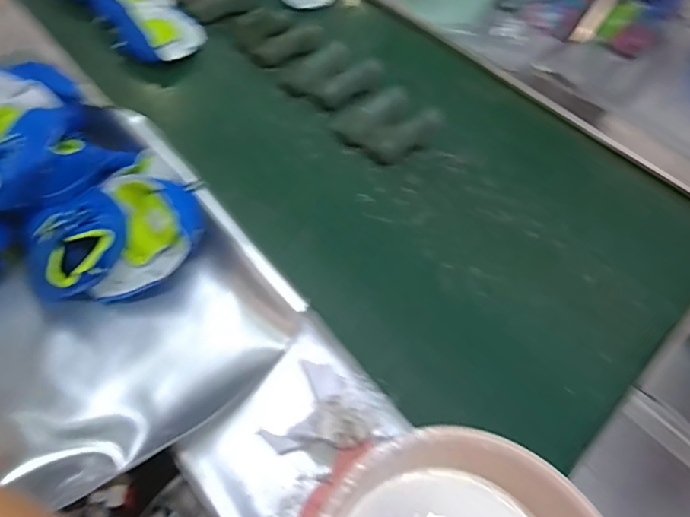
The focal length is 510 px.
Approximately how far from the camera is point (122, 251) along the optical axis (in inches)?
27.42

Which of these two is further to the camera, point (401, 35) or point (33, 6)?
point (401, 35)

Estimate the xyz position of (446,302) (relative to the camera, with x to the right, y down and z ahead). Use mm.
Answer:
(161, 69, 847)

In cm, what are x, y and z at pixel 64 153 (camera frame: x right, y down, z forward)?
(-36.8, -13.8, 63.1)

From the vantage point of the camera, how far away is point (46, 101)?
0.734m

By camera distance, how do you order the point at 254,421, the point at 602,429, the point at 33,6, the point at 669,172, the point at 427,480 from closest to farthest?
the point at 427,480 → the point at 254,421 → the point at 602,429 → the point at 33,6 → the point at 669,172

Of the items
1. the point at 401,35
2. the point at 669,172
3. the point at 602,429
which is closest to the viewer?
the point at 602,429

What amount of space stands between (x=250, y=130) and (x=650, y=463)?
0.827 metres

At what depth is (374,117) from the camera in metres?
1.000

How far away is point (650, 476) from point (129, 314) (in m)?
0.711

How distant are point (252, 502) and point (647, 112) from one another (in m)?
1.195

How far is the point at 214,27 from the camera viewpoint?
1154 mm

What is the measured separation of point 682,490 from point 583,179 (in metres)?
0.627

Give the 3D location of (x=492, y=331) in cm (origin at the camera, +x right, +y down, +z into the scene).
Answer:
(22.5, 10.9, 82.0)

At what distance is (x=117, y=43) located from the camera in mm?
1023

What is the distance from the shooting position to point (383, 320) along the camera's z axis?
0.846 m

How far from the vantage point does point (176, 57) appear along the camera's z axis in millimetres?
1062

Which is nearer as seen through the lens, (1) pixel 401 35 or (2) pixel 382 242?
(2) pixel 382 242

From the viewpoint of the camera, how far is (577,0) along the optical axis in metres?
1.420

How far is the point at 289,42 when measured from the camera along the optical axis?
111.3 centimetres

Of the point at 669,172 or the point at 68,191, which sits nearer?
the point at 68,191

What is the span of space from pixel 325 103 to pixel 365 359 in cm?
55.1

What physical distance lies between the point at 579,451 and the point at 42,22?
1322mm
